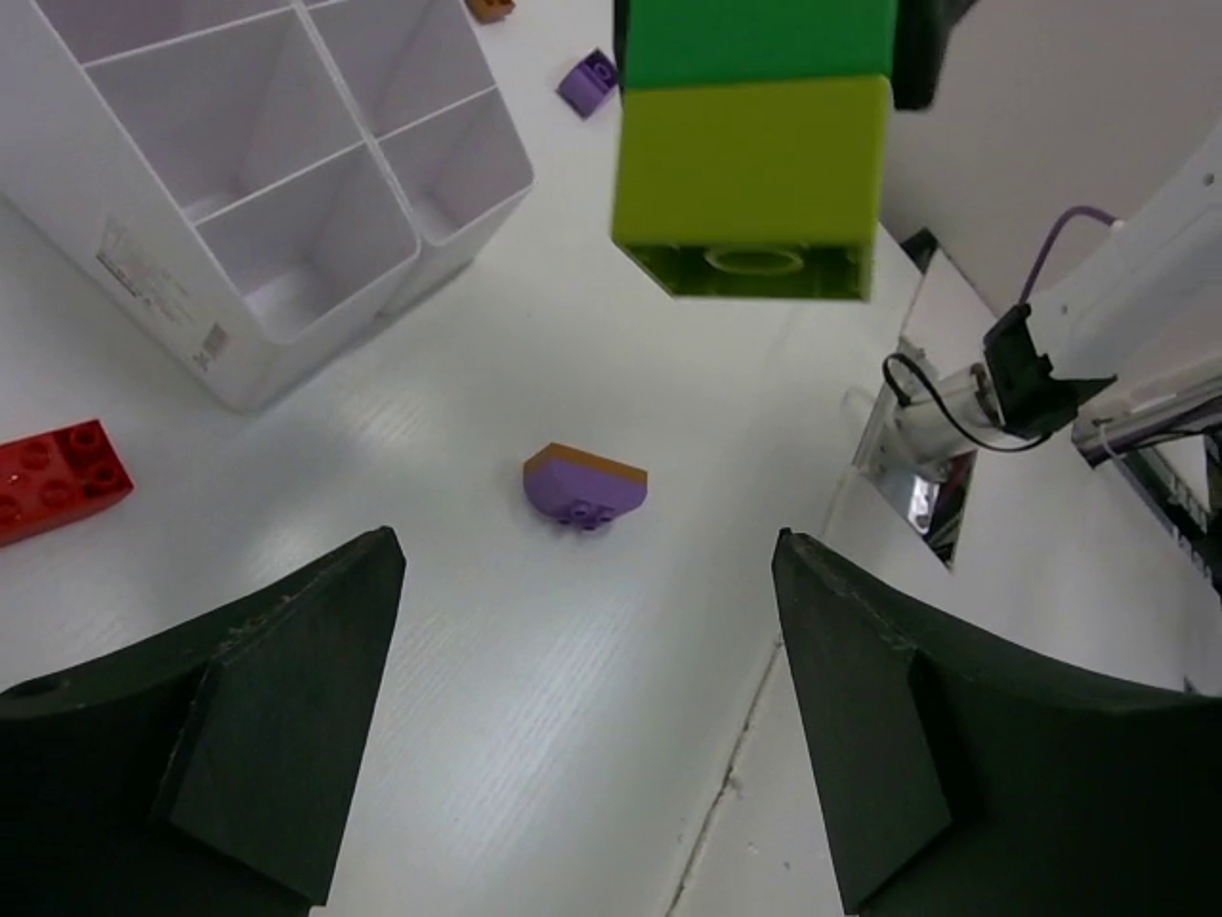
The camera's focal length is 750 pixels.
Is the green studded plastic brick near (749, 182) located up or down from the purple brick near (587, 497), as seen in the picture?
up
Is the purple brick near (587, 497) less than 1 cm wide from edge to edge? Yes or no?
no
Is the 1.3 cm opening of the gripper too small for the green studded plastic brick near (749, 182)? Yes or no?
yes
From the camera's point of view, does the purple brick near (587, 497) need to move closer or farther to get to the green studded plastic brick near (749, 182)?
closer
